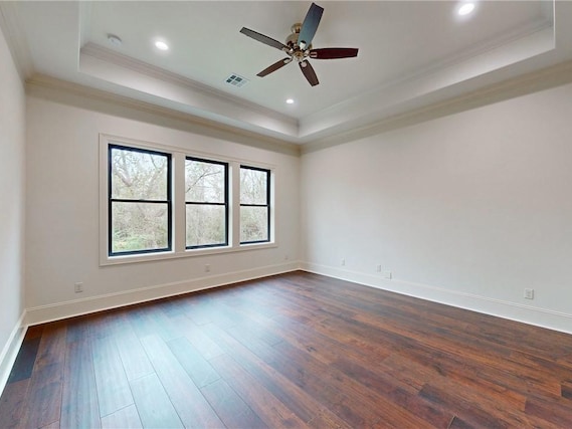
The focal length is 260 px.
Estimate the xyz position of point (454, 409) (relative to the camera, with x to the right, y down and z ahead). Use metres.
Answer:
(1.09, 1.26, 1.60)

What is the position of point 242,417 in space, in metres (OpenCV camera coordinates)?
(-0.26, 1.27, 1.62)

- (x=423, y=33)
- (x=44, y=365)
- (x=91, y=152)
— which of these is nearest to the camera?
(x=44, y=365)

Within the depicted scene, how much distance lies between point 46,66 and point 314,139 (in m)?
4.05

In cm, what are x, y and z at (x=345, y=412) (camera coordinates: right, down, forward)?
(38, 126, 162)

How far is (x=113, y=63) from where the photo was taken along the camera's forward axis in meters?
3.25

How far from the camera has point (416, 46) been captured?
9.38 ft

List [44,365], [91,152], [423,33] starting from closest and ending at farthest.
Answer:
[44,365] → [423,33] → [91,152]

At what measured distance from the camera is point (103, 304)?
351cm

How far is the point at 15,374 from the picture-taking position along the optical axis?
83.4 inches

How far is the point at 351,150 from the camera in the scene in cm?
484

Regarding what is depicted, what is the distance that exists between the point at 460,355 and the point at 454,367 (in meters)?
0.25

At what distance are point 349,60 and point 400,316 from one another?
3267 millimetres

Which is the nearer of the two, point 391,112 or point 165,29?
point 165,29

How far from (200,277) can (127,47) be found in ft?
10.8

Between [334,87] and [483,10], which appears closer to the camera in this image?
[483,10]

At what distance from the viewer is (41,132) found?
317cm

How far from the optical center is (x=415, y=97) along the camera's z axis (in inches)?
137

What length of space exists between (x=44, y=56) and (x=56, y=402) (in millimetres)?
3153

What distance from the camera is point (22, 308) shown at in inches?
116

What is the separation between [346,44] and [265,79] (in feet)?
4.07

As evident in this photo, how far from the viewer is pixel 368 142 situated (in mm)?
4548

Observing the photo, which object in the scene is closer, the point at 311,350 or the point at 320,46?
the point at 311,350
